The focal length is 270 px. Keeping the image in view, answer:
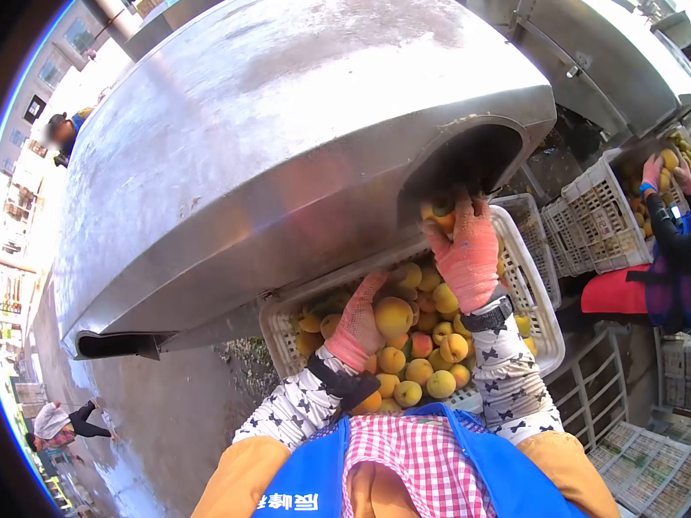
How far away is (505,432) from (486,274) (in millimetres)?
210

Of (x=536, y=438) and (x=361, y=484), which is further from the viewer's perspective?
(x=536, y=438)

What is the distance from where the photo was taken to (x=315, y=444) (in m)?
0.232

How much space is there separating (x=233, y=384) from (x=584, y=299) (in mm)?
1897

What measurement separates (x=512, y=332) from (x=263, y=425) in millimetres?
349

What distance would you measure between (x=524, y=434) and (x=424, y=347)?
0.347m

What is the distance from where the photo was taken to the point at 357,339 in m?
0.342

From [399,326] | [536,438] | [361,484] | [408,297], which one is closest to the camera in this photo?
[361,484]

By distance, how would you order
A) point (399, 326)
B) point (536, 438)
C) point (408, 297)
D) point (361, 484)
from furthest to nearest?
1. point (408, 297)
2. point (399, 326)
3. point (536, 438)
4. point (361, 484)

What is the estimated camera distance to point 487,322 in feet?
0.908

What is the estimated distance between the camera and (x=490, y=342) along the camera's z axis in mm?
278

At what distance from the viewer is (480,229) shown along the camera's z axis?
28.0 centimetres

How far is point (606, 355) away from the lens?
1124 mm

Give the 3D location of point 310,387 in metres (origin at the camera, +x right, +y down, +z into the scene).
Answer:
(-0.051, 0.170, 0.322)

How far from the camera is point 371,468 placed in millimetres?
179

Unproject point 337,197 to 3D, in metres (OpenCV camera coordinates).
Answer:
(-0.008, -0.054, 0.228)

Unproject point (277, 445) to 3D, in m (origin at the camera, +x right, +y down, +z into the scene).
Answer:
(-0.091, 0.223, 0.258)

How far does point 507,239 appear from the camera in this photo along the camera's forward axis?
1.517ft

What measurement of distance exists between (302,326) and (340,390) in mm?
224

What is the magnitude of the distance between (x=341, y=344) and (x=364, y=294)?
7.4 cm

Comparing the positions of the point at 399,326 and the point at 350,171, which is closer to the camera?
the point at 350,171

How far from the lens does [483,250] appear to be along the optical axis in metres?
0.282
